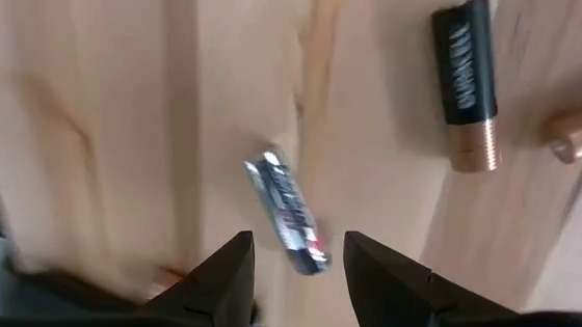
Query: To remove the larger battery at pixel [466, 85] from the shot by discarding one half, left or right, which half goes?
Result: right
Query: If the larger battery at pixel [466, 85] were exchanged with the small battery at pixel [287, 214], would the larger battery at pixel [466, 85] have to travel rightward in the camera's view?
Result: no
Query: If you slide a sheet of paper up over the printed photo from its bottom edge, which of the larger battery at pixel [466, 85] or the small battery at pixel [287, 214] gets hidden first?
Result: the small battery
Query: If the robot collected items in top-down order as shown in the photo, which of the small battery at pixel [287, 214] or the larger battery at pixel [466, 85] would be collected later?
Result: the small battery
